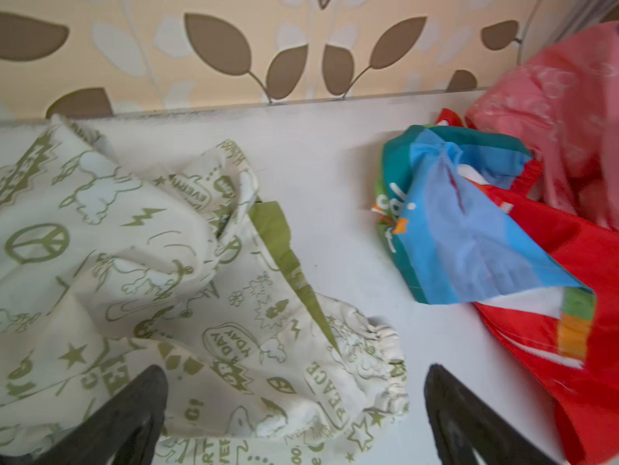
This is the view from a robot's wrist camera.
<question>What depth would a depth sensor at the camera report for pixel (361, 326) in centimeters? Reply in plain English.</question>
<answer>The depth of pixel (361, 326) is 29.2 centimetres.</answer>
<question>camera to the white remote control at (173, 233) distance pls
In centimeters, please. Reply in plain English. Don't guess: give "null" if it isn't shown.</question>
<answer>null</answer>
